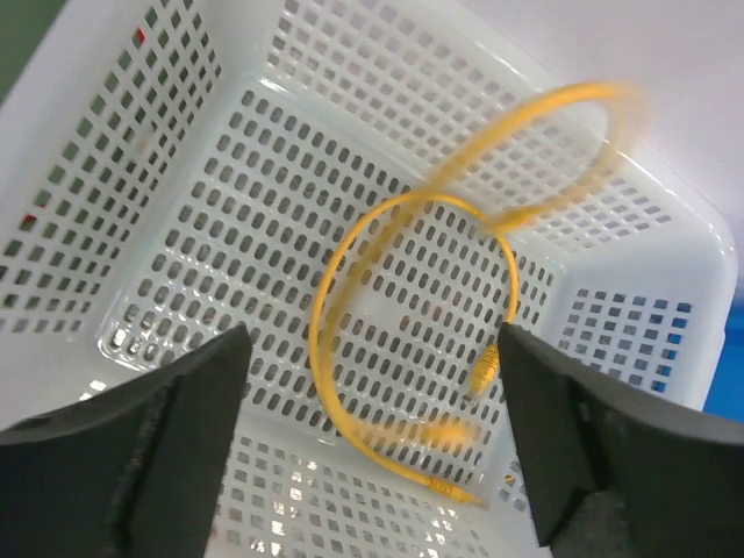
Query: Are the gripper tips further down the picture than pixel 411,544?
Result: Nope
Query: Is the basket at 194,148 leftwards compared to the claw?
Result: Yep
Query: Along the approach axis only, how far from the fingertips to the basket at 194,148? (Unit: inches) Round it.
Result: Around 6 in
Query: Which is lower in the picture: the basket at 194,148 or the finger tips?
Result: The finger tips
